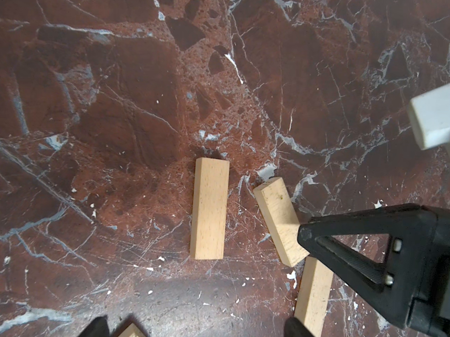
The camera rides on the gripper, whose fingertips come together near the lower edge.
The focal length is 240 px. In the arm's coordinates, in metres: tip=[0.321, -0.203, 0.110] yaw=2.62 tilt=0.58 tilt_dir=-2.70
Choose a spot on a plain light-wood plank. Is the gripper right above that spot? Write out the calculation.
Plain light-wood plank: at (211, 185)
Spot straight below the gripper: (151, 267)
Error right in the image ≈ 0.044 m
Error up in the image ≈ 0.060 m
Image right, in the arm's axes = (cos(yaw), sin(yaw)) = (cos(2.62), sin(2.62)) = (-0.867, 0.498)
Image up, in the arm's axes = (-sin(yaw), cos(yaw)) = (-0.498, -0.867)
Move = error right × image right + error up × image up = 0.044 × (-0.867, 0.498) + 0.060 × (-0.498, -0.867) = (-0.068, -0.030) m
Goal = tip + move = (0.321, -0.203) + (-0.068, -0.030) = (0.253, -0.233) m
Length of the move = √((-0.068)² + (-0.030)²) = 0.074 m
Lined up (within 0.02 m)? 0.074 ≥ 0.02, so no
